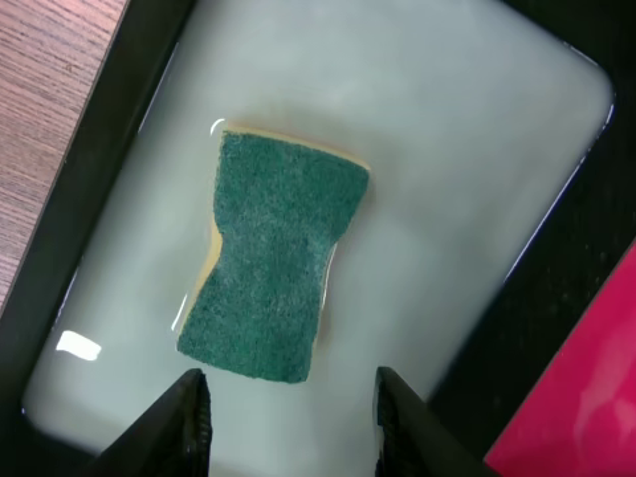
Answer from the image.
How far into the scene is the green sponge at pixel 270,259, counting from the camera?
Roughly 6 in.
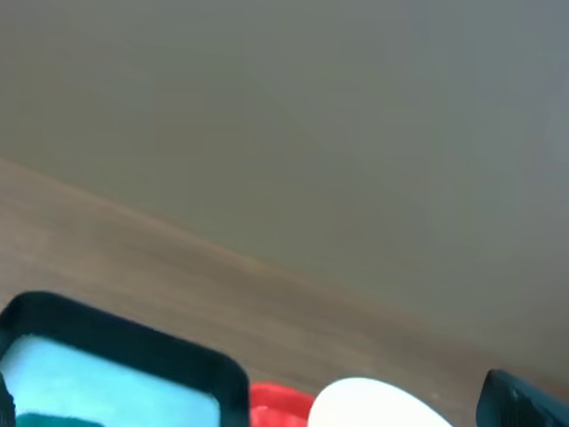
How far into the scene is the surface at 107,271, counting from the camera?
Roughly 19 in.
